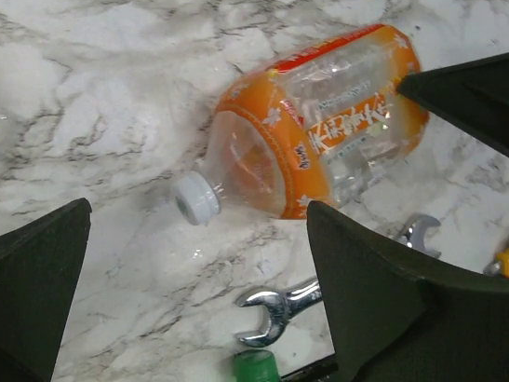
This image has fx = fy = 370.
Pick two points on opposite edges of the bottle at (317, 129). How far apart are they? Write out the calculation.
True span ≈ 16.6 cm
Opposite edges: (172, 186), (402, 96)
Span in pixels = √((402 − 172)² + (186 − 96)²) = 247 px
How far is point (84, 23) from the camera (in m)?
0.240
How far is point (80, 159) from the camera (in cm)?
23.6
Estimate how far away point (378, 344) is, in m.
0.086
